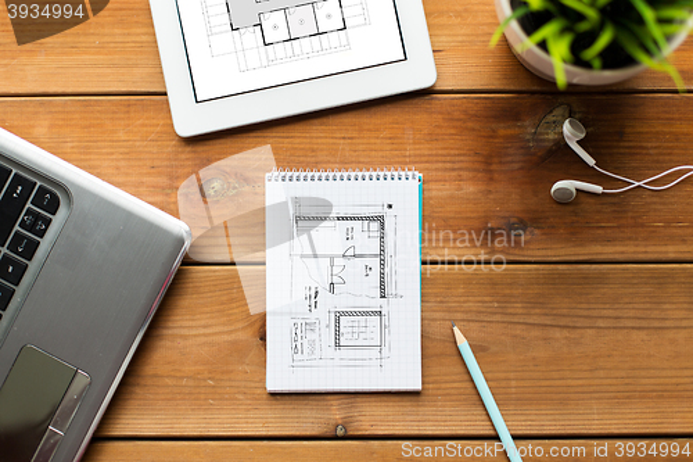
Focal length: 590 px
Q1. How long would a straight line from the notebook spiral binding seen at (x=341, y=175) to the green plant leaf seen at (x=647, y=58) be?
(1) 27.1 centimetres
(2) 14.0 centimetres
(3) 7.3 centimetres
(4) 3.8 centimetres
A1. (1) 27.1 centimetres

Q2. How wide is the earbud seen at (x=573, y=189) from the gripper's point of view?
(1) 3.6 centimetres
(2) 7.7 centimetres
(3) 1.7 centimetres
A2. (3) 1.7 centimetres

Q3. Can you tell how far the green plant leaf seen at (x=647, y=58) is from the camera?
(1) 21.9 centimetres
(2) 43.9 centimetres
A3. (2) 43.9 centimetres

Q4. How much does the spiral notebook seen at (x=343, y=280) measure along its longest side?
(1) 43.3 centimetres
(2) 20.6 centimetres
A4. (2) 20.6 centimetres

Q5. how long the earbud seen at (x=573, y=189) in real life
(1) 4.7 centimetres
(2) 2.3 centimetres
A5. (1) 4.7 centimetres

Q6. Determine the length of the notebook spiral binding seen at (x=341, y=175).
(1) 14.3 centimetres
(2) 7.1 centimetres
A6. (1) 14.3 centimetres

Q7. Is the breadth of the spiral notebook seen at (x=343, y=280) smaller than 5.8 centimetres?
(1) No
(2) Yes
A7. (1) No

